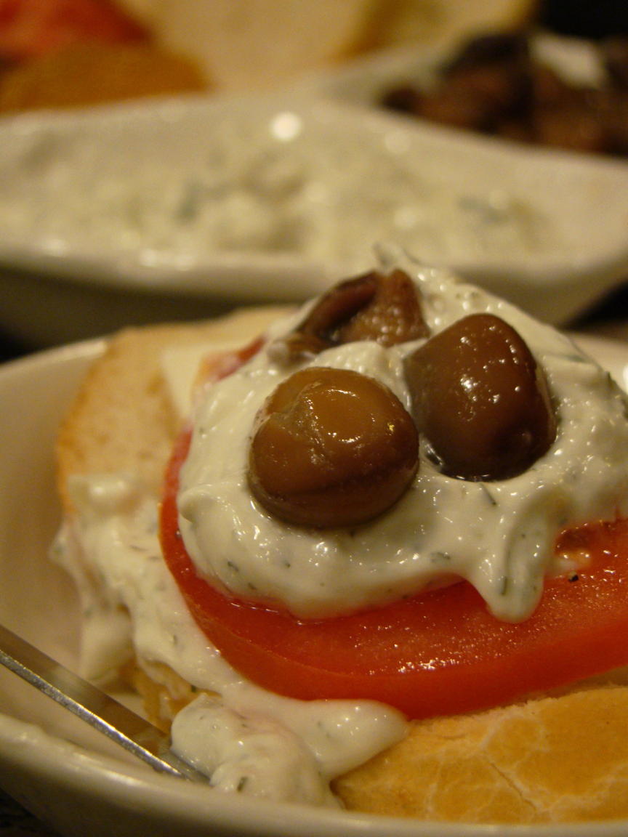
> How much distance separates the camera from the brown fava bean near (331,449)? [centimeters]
about 11.8 cm
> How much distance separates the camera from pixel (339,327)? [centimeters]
about 14.2 cm
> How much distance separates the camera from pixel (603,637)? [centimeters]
about 12.0 cm
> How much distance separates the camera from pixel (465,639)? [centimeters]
about 11.9 cm
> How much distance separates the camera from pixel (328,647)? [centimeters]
about 12.0 cm
